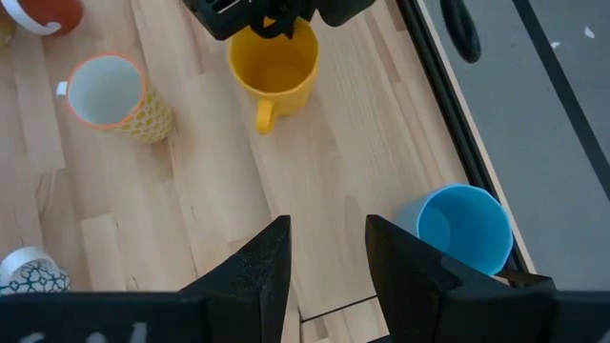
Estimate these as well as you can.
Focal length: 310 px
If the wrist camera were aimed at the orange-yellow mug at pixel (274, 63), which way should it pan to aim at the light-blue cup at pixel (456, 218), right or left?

Right

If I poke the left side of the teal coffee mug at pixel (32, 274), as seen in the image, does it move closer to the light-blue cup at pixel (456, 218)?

Yes

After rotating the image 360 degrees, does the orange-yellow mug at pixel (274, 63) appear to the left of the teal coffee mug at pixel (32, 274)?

No

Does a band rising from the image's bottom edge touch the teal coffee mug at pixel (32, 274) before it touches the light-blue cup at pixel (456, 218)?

Yes

